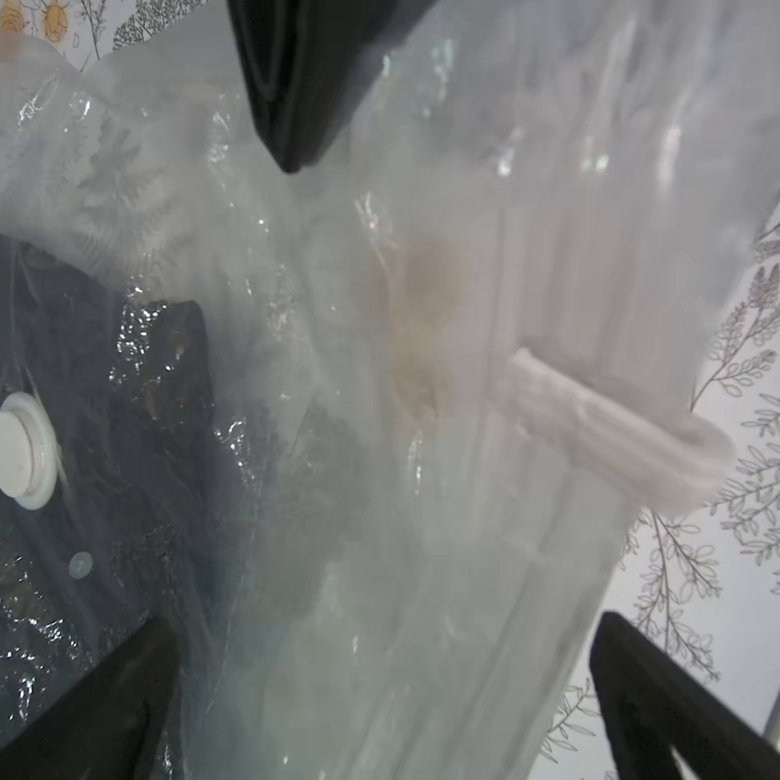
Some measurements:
<question>Check whether the white zip clip sits less than 8.7 inches away from the jaw tips.</question>
<answer>Yes.</answer>
